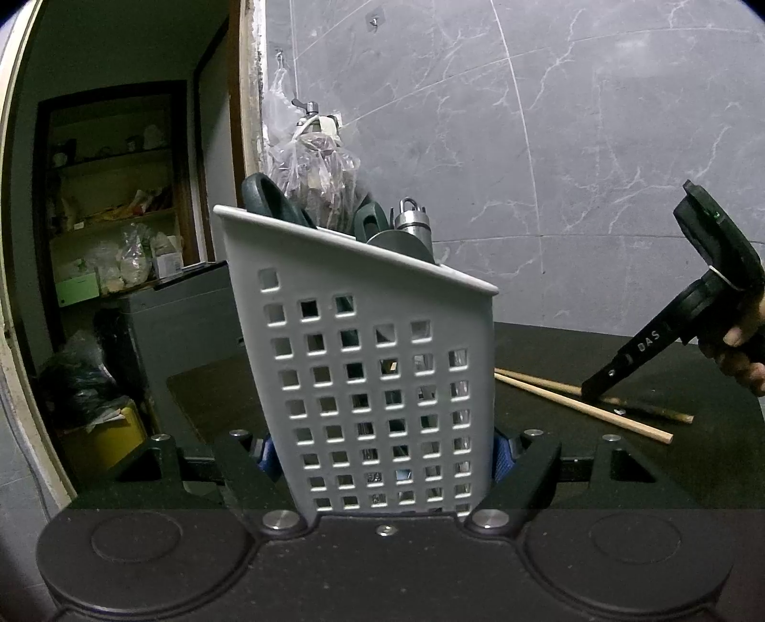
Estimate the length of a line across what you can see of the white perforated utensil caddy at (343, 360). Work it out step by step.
Actual size ≈ 7.2 cm
Opposite edges: (250, 364), (492, 354)
Size in the image = √((492 − 250)² + (364 − 354)²) = 242 px
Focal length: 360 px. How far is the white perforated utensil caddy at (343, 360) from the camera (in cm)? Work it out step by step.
Distance from the camera = focal length × actual size / size in the image = 360 × 7.2 / 242 = 10.7 cm
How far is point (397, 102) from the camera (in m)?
0.611
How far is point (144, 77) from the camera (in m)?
1.323
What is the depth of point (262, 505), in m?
0.064
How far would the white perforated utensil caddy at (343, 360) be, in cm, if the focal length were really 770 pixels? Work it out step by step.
Distance from the camera = focal length × actual size / size in the image = 770 × 7.2 / 242 = 22.9 cm
